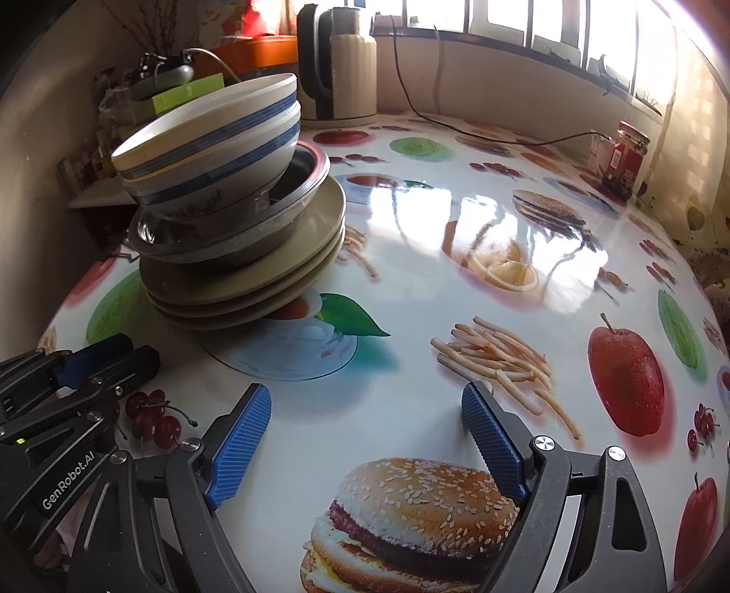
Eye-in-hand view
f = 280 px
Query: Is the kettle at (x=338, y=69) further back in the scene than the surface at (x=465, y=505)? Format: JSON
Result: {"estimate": true}
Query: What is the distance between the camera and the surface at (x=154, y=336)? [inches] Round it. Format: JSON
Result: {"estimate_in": 6}
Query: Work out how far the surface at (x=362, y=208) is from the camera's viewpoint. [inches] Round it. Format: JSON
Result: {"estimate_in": 9}
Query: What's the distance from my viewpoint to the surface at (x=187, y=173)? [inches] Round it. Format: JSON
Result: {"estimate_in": 4}
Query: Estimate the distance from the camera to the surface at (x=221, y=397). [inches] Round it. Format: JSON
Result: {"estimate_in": 5}
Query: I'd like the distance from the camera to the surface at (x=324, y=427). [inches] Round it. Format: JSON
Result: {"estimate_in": 4}
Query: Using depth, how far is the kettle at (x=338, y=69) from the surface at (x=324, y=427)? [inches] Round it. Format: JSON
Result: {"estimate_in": 19}
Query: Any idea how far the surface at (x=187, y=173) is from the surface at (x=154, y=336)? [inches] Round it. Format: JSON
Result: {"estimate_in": 4}
